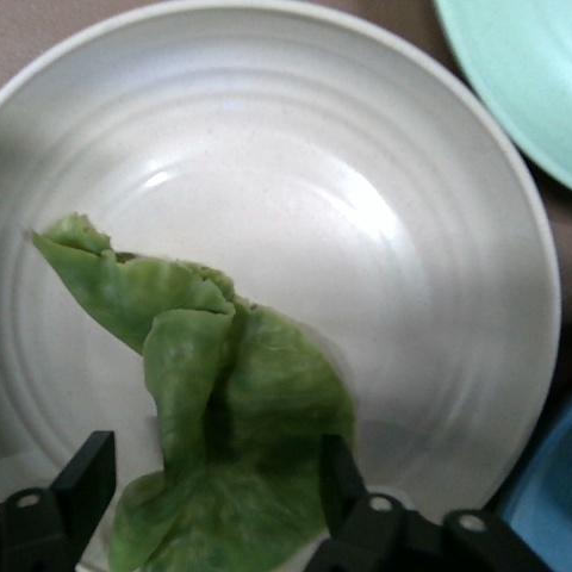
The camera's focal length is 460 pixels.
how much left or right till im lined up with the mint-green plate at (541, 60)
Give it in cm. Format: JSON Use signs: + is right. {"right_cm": 10}
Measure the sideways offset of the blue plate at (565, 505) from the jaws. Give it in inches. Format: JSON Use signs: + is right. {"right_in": 5}
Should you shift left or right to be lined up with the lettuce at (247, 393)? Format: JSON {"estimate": "right"}
